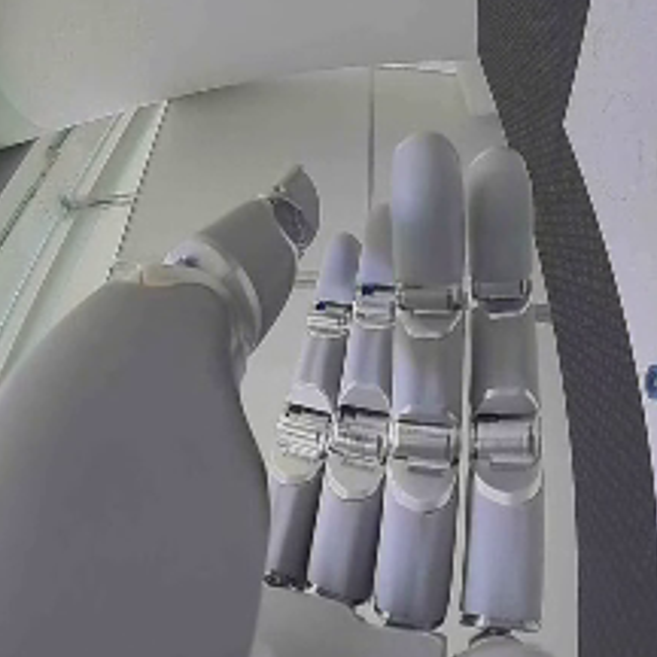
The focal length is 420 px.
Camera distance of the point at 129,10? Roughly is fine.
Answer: 39 inches
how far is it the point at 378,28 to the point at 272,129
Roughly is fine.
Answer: 25 inches
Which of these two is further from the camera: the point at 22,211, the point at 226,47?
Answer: the point at 22,211
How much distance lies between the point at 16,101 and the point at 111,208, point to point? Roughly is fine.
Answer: 27 inches
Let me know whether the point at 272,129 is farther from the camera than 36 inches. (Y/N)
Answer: Y
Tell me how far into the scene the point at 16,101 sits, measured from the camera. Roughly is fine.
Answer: 46 inches
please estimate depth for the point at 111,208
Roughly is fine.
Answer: 71 inches
